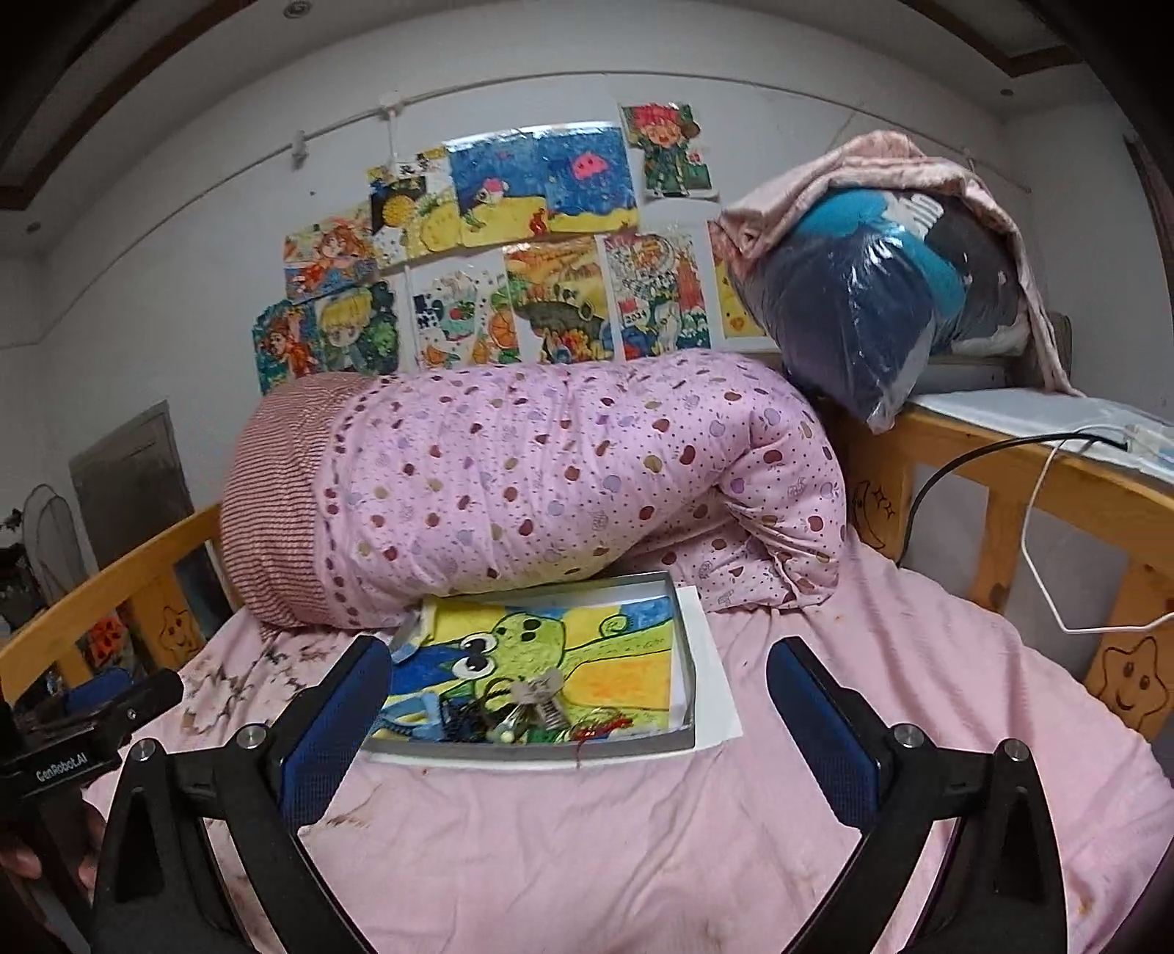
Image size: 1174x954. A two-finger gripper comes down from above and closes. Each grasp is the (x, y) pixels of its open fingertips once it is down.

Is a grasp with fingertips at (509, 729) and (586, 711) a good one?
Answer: No

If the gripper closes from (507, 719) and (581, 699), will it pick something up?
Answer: Yes

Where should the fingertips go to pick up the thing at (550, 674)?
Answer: [[501, 715], [586, 695]]

